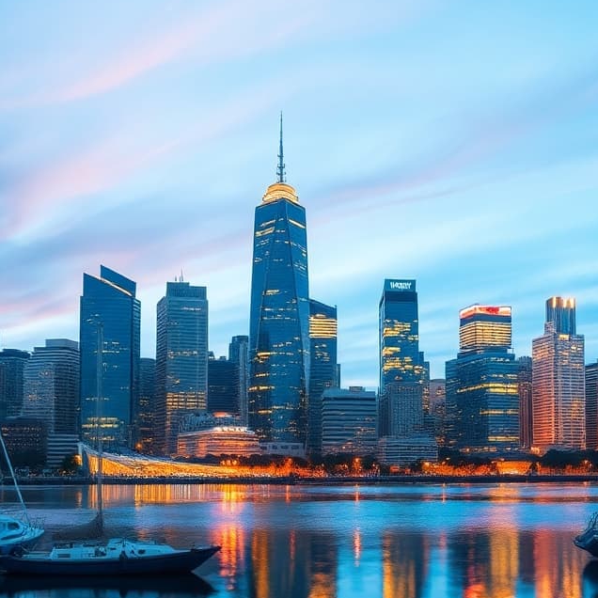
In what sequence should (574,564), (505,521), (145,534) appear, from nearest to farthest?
(574,564) < (145,534) < (505,521)

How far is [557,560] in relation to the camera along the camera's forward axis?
41.0 m

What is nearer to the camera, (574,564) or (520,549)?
(574,564)

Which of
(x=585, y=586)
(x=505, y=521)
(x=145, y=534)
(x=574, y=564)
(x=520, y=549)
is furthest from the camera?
(x=505, y=521)

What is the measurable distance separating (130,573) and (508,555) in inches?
823

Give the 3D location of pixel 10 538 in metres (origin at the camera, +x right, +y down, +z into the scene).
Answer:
(-12.93, 10.81, 39.43)

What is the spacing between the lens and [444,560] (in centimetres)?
4320

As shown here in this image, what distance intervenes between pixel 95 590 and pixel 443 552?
71.3ft

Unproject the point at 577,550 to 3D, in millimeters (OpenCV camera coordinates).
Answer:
(14994, 13545, 45101)

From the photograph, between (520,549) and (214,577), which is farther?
(520,549)

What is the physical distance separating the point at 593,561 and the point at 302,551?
16712mm

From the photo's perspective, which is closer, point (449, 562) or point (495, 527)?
point (449, 562)

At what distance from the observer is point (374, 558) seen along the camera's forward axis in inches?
1781

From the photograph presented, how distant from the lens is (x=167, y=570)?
35012mm

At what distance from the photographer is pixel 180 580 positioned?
34.7m

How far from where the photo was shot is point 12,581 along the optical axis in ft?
115

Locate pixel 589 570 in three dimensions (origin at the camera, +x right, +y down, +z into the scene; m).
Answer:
(12.65, 11.84, 36.47)

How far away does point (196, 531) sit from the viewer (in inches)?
2459

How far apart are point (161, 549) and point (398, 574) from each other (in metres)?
10.9

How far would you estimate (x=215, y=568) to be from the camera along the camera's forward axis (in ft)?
129

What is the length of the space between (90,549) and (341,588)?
33.7 feet

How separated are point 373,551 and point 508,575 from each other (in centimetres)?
1306

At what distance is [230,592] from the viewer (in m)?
32.4
